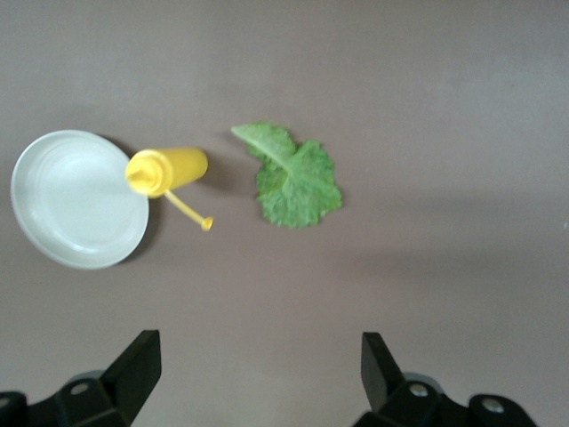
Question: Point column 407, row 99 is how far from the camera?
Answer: The depth is 44.6 cm.

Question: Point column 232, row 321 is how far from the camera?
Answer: The depth is 54.2 cm.

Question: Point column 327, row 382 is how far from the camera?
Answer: The depth is 55.9 cm.

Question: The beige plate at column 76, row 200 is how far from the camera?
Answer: The depth is 50.0 cm.

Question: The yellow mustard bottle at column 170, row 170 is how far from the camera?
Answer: The depth is 35.0 cm.

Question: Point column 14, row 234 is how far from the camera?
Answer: The depth is 52.8 cm.

